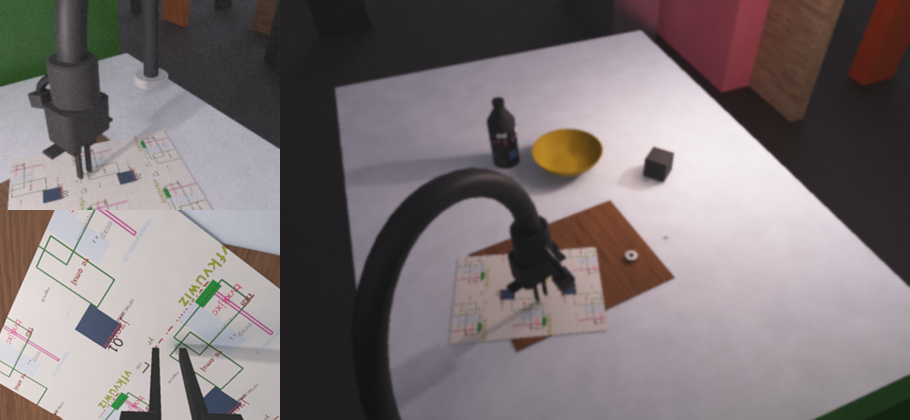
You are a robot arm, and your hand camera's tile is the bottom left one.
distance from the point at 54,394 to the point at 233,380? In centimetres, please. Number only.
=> 16.2
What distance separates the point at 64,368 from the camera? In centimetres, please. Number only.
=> 15.6
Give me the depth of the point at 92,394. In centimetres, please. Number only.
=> 16.1
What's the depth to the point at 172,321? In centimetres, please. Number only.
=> 12.7
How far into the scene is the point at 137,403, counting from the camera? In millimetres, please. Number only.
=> 158
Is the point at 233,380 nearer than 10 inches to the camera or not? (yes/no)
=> yes
